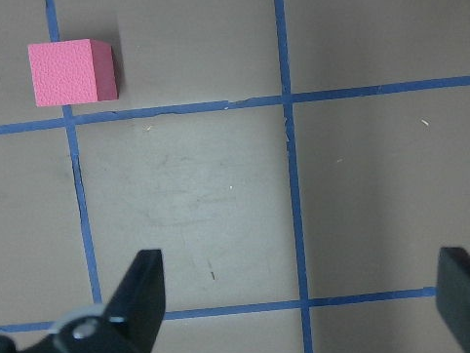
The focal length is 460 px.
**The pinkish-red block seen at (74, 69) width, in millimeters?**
77 mm

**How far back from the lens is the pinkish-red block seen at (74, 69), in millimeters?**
432 mm

